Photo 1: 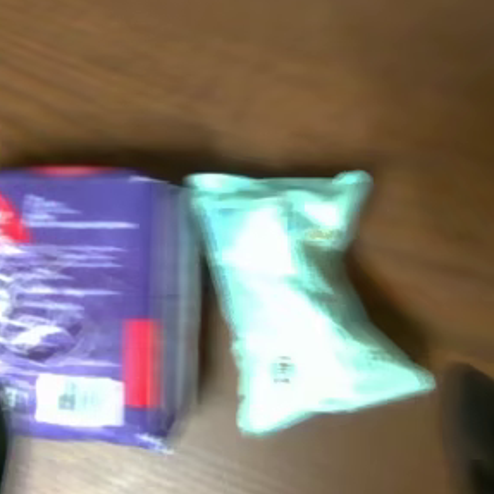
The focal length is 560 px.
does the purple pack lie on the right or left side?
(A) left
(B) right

(A) left

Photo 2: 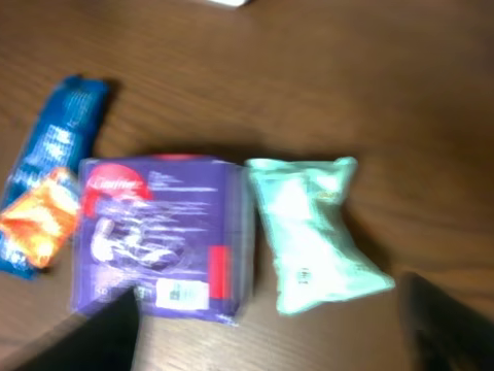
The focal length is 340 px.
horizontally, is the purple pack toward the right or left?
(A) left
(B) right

(A) left

